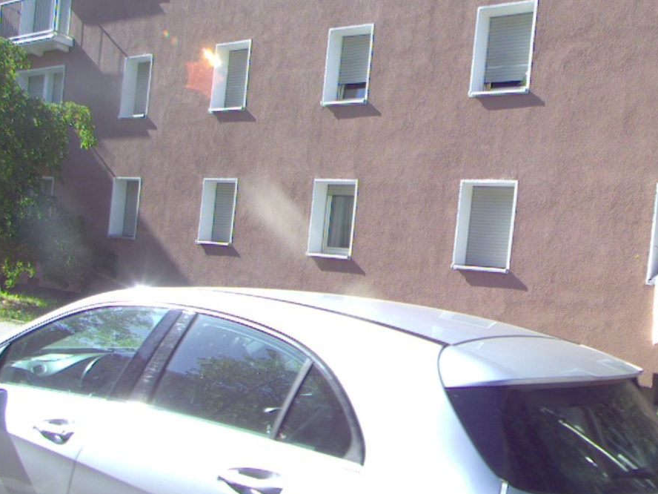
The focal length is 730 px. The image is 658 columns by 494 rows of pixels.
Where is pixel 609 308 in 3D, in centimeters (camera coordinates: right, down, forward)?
(406, 84, 1010)

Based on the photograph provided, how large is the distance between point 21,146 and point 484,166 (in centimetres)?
985

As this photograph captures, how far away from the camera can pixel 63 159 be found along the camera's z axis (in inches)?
799

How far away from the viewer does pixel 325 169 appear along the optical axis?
14.2m

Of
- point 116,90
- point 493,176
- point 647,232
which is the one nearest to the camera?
point 647,232

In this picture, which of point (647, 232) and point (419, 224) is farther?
point (419, 224)

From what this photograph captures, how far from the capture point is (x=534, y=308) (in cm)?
1091

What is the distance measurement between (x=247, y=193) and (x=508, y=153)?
6047 millimetres

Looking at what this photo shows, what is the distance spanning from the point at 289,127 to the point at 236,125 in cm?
154

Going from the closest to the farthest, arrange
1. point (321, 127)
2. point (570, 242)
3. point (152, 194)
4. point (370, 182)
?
point (570, 242) → point (370, 182) → point (321, 127) → point (152, 194)

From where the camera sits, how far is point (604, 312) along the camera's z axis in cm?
1015

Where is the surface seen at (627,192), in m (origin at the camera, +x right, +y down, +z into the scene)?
(4.29, -0.78, 10.10)

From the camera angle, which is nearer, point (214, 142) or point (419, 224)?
point (419, 224)

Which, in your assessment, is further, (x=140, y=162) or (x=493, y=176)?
(x=140, y=162)

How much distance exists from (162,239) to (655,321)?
36.9 ft

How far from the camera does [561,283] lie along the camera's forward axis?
10.7 m

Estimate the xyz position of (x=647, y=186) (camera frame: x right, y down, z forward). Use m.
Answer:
(4.51, -0.84, 9.91)

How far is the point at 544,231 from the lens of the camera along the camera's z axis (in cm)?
1095

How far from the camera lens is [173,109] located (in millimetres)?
17418

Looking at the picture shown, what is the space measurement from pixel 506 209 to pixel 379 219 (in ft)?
7.88

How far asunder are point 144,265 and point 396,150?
24.1 ft

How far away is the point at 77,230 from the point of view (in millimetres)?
18981

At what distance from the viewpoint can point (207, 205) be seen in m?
16.6
